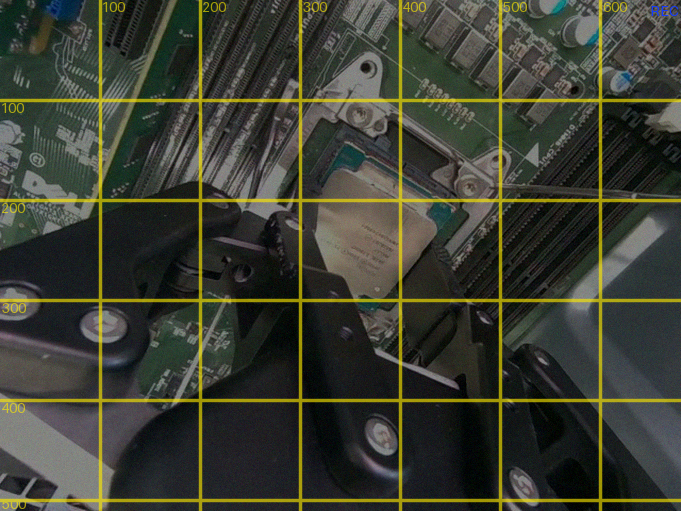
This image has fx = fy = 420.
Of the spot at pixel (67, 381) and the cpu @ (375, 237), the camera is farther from the cpu @ (375, 237).
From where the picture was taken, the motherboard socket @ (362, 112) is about 139 mm away.
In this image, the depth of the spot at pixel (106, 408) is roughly 61 mm.
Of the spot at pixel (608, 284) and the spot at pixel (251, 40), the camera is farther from the spot at pixel (608, 284).
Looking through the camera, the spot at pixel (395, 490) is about 61 mm away.
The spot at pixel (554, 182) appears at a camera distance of 155 mm.
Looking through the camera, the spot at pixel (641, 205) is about 160 mm away.
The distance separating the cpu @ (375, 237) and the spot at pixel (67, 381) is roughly 109 mm.
